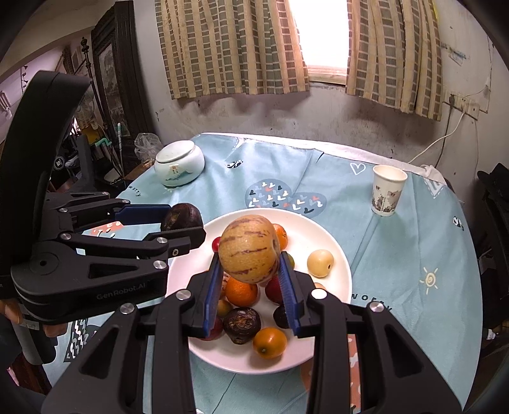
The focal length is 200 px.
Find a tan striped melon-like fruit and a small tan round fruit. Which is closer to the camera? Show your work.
Tan striped melon-like fruit: at (248, 250), depth ~ 9.6 cm
Small tan round fruit: at (320, 260), depth ~ 24.2 cm
Compare the depths: 9.6 < 24.2
Closer to the camera: tan striped melon-like fruit
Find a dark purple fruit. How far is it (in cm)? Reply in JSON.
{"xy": [242, 322], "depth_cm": 19.9}
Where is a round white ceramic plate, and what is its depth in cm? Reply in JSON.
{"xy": [306, 236], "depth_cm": 29.7}
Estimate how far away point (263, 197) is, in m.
0.406
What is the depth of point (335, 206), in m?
0.355
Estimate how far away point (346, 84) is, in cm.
61.8
